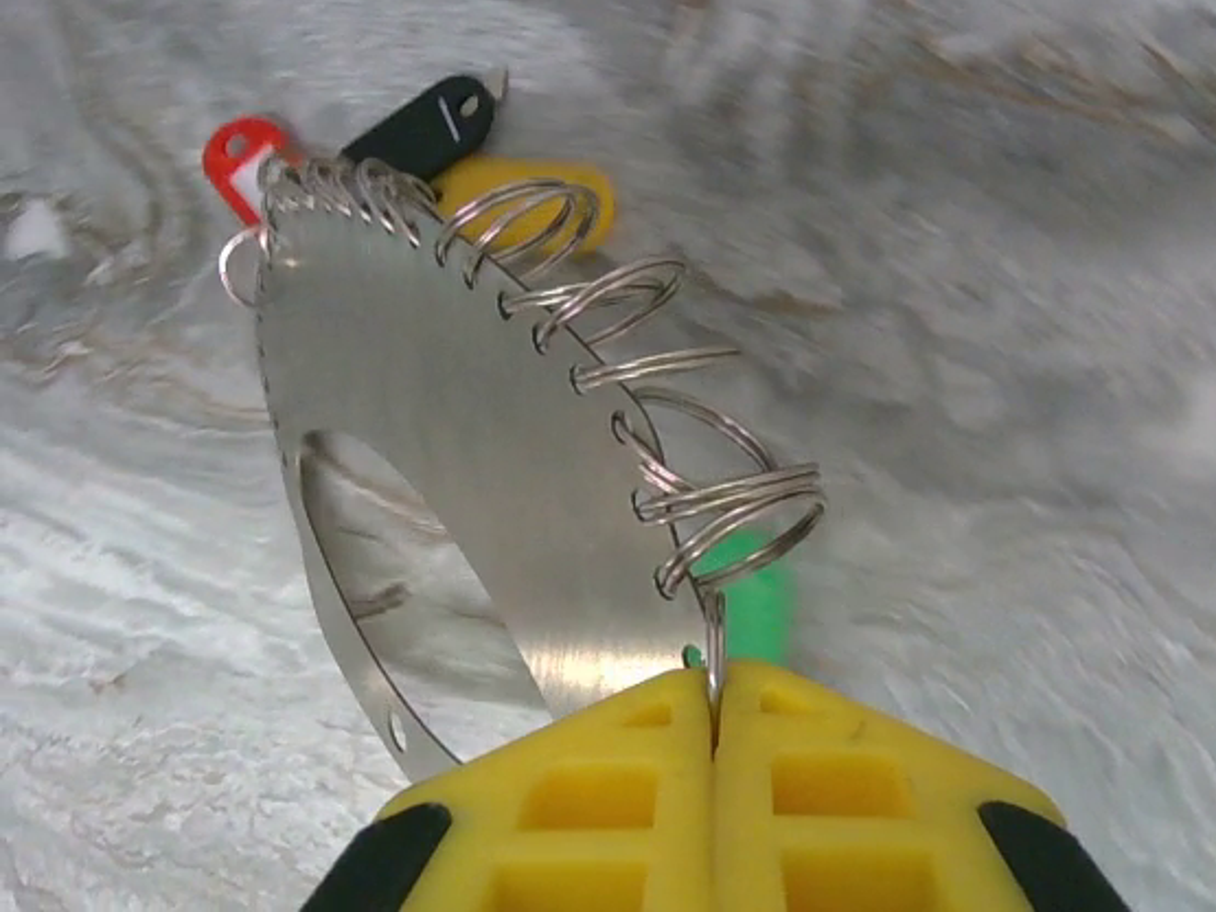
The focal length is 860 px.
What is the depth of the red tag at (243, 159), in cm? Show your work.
Real size ≈ 2.3 cm
Edge pixels: (224, 198), (265, 118)
Size in pixels = √((265 − 224)² + (198 − 118)²) = 90 px
Distance from the camera = focal length × real size ÷ size in pixels = 860 × 2.3 ÷ 90 = 22.0 cm
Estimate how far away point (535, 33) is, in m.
0.208
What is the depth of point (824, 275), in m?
0.187
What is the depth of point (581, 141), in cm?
20.3
